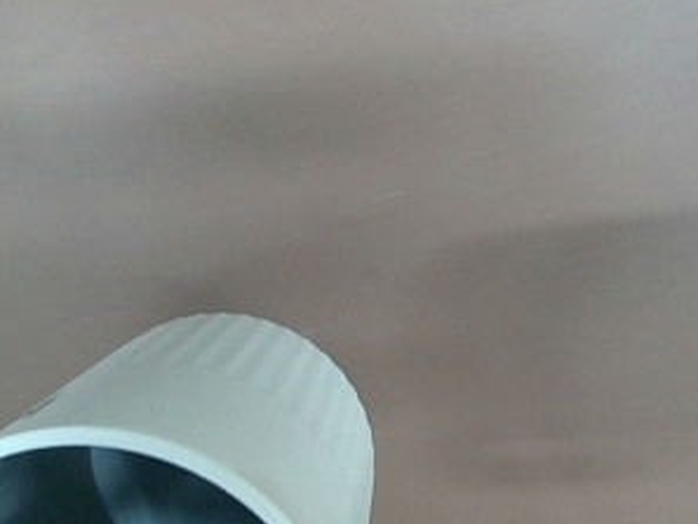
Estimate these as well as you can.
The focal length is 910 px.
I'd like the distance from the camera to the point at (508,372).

0.323 m

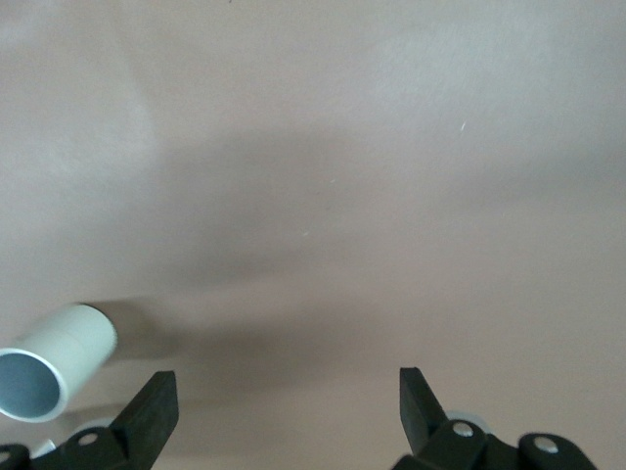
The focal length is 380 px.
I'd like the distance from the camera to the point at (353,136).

0.359 m

